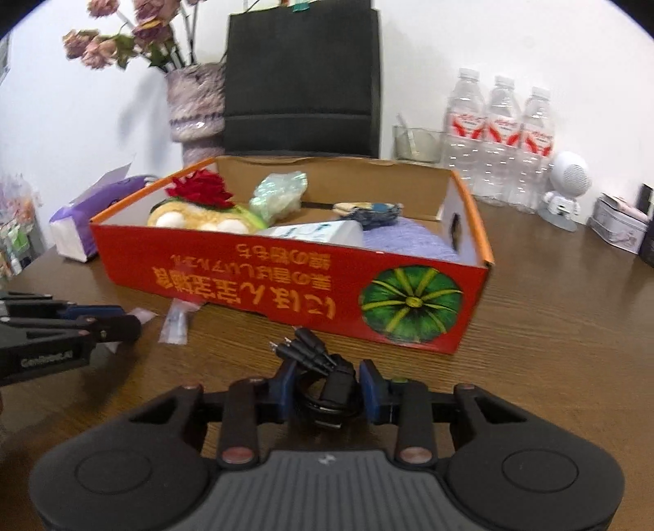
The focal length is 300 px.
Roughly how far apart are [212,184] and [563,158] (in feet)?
1.719

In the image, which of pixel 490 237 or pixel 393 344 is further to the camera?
pixel 490 237

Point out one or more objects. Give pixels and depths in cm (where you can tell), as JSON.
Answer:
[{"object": "tin", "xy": [617, 225]}, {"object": "coiled black cable", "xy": [327, 392]}, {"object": "box", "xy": [286, 278], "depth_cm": 18.5}]

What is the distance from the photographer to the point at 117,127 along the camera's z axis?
2.040 ft

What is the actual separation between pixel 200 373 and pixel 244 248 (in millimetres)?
85

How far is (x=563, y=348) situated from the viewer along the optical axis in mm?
189

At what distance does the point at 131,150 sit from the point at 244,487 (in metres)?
0.932

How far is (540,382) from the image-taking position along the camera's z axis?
0.166 metres

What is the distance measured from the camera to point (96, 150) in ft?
2.257

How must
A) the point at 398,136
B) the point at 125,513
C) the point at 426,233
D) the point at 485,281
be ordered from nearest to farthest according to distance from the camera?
1. the point at 125,513
2. the point at 485,281
3. the point at 426,233
4. the point at 398,136

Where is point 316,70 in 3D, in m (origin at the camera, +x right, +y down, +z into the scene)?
(-0.019, -0.331, 0.361)

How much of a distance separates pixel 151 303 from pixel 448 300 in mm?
234

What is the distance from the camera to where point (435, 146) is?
446mm

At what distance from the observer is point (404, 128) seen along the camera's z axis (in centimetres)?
45.6

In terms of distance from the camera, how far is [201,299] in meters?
0.225

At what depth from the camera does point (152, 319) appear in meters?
0.218

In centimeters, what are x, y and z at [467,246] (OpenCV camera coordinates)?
(9.9, -3.4, 20.0)

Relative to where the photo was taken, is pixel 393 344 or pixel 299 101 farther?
pixel 299 101
